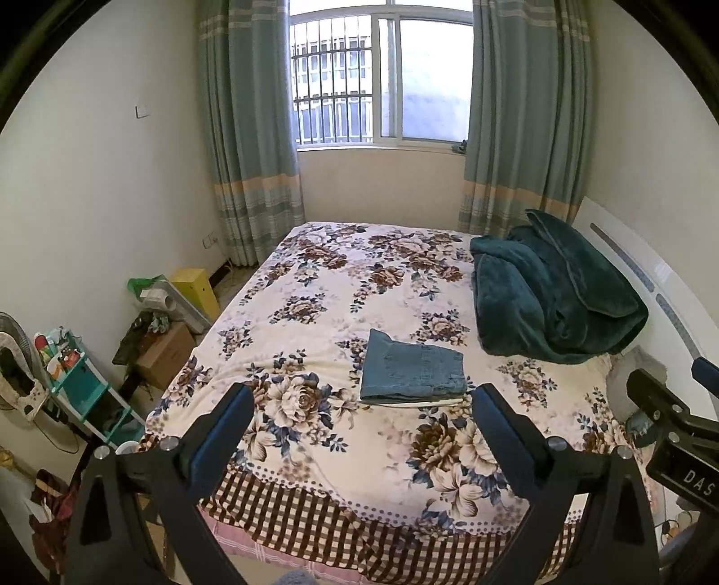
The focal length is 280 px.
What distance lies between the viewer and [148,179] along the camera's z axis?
125.2 cm

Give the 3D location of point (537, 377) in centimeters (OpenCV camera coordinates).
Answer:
(64.8, 26.5, 81.3)

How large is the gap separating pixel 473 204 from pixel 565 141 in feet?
2.735

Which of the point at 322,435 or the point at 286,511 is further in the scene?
the point at 322,435

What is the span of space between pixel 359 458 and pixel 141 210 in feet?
5.999

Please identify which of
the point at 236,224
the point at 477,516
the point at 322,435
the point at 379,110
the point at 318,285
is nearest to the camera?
the point at 477,516

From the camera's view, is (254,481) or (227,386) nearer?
(254,481)

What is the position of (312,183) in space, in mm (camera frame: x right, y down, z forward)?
(-339, -896, 1885)

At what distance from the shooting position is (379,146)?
167.0 centimetres

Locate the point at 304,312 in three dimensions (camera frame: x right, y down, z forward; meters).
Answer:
(-0.217, 0.033, 1.098)

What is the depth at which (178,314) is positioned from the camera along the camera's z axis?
1.443m

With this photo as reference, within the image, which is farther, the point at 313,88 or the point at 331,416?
the point at 313,88

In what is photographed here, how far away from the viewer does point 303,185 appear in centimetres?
190.4

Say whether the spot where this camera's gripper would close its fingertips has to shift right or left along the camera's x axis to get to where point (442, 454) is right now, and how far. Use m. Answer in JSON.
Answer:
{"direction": "right", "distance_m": 0.233}

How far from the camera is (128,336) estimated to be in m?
1.218

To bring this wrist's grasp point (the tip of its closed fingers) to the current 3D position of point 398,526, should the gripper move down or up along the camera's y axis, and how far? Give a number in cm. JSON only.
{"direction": "down", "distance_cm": 50.0}

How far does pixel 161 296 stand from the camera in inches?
50.59

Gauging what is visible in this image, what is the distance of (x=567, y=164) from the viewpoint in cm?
124.3

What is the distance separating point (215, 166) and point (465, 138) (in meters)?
1.890

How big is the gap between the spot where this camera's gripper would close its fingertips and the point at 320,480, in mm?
626

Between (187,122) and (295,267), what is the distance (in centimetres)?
149.1

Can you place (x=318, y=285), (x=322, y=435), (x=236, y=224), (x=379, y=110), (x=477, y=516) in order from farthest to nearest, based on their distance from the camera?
1. (x=236, y=224)
2. (x=379, y=110)
3. (x=318, y=285)
4. (x=322, y=435)
5. (x=477, y=516)

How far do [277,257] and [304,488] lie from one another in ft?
3.988

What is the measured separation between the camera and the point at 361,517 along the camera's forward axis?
517 mm

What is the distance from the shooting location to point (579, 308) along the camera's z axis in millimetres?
761

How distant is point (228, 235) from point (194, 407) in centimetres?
175.6

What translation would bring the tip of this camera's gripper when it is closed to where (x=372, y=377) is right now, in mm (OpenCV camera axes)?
(41, 178, 647)
